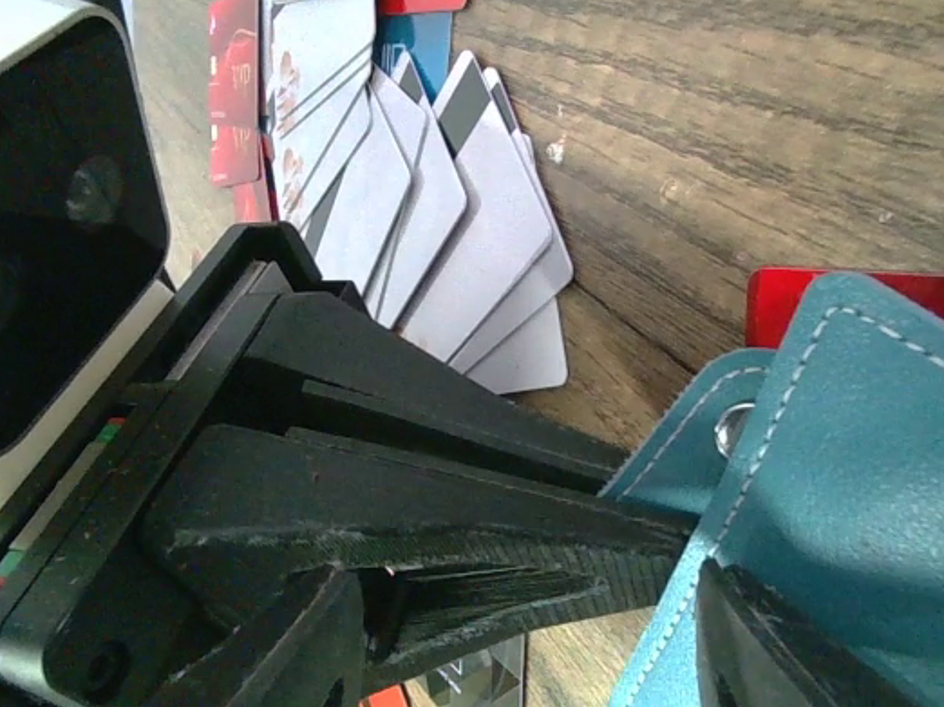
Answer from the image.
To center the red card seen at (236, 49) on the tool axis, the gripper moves 12.5 cm left and 6.2 cm up.
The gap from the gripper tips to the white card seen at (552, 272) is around 7.2 cm.
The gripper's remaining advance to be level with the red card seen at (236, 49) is 25.0 cm.
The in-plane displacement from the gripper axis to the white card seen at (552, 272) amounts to 0.4 cm right and 2.5 cm up.
